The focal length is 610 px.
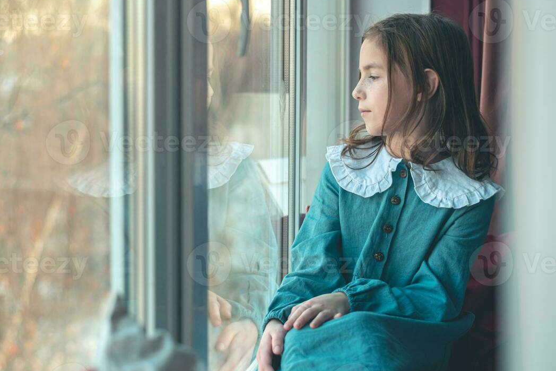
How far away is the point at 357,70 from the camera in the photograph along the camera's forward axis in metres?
2.22

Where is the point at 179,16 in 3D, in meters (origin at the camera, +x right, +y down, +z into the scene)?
(-0.17, -0.28, 1.00)

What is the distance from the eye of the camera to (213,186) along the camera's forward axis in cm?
125

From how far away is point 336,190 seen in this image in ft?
4.70

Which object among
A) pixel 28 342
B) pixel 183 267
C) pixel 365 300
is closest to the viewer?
pixel 28 342

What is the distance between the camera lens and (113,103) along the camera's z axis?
0.96 metres

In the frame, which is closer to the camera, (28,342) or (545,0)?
(28,342)

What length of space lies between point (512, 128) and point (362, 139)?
446 mm

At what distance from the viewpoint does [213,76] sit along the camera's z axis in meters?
1.25

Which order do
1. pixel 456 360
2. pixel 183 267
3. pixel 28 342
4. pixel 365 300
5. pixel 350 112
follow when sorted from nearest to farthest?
1. pixel 28 342
2. pixel 183 267
3. pixel 365 300
4. pixel 456 360
5. pixel 350 112

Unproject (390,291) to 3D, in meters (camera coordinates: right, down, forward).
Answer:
(0.23, 0.21, 1.26)

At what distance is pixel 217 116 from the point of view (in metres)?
1.32

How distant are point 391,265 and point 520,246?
34cm

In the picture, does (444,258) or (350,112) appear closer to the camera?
(444,258)

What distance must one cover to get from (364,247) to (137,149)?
587 mm

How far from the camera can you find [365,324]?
1136mm

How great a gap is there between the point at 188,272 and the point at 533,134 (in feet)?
2.12

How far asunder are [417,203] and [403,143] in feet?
0.50

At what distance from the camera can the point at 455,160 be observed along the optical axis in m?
1.43

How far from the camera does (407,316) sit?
1.24 m

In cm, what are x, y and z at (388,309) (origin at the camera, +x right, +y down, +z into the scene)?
(22, 24, 122)

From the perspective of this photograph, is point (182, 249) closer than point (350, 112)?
Yes

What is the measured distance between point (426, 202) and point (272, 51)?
63cm
